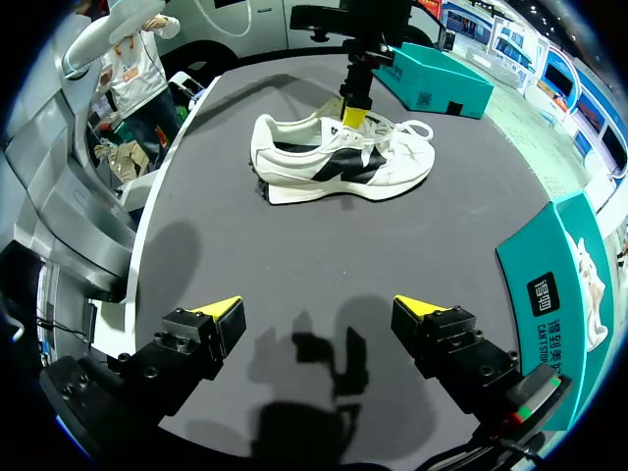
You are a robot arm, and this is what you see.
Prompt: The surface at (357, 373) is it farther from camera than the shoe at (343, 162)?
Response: No

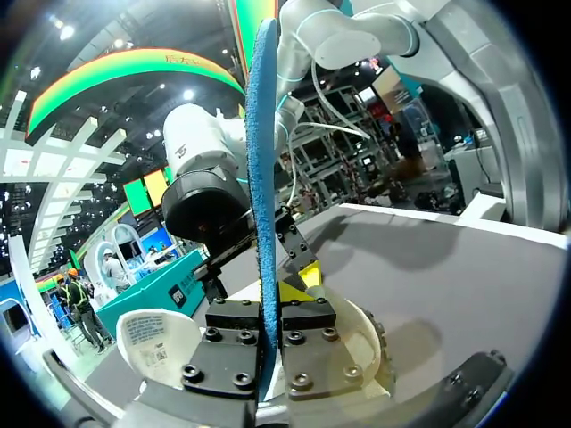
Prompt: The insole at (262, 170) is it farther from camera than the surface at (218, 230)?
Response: No

